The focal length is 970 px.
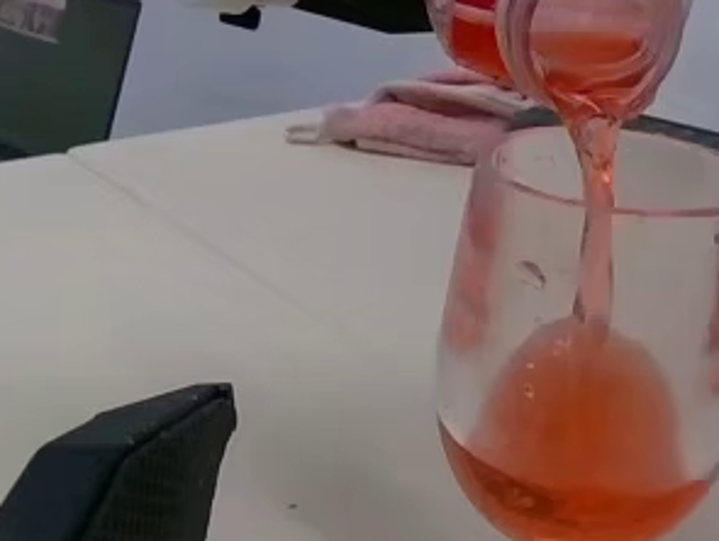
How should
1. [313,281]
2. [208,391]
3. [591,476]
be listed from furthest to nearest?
[313,281], [591,476], [208,391]

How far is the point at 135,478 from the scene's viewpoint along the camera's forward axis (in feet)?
0.259

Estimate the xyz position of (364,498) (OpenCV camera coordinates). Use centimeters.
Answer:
(0.2, 8.7, 36.2)

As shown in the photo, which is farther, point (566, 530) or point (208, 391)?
point (566, 530)

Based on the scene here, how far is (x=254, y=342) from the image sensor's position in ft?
1.563

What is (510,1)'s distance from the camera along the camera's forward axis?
0.658ft

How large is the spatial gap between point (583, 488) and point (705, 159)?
0.256 feet

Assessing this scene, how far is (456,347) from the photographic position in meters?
0.214

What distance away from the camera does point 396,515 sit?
352mm

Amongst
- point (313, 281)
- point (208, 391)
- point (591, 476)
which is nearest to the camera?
point (208, 391)

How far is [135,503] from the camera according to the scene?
0.257ft

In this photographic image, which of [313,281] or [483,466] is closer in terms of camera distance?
[483,466]

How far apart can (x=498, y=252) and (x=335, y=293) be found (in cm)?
33.4

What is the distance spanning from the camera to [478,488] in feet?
0.698

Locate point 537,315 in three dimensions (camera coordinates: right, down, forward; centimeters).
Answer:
(3.6, 0.9, 19.3)

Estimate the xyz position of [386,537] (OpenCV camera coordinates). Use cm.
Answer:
(1.0, 9.6, 34.1)

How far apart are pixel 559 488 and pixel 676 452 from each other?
0.026m

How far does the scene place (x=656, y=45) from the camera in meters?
0.192

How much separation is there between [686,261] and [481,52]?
68 millimetres

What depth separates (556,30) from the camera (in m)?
0.192

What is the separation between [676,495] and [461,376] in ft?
0.174

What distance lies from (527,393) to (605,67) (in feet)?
0.225
